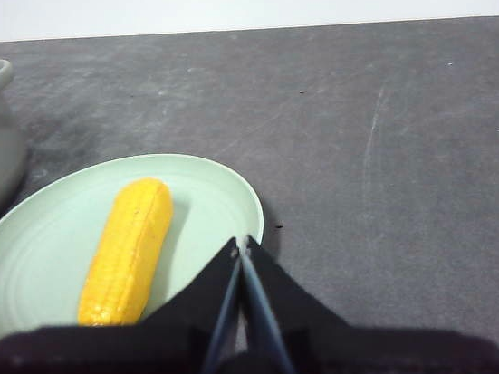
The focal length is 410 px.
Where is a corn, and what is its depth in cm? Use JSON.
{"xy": [119, 282], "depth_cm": 23.5}
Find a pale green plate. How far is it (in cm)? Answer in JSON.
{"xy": [23, 277], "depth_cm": 28.7}
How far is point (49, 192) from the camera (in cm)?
33.9
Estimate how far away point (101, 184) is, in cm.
35.7
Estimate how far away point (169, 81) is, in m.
0.590
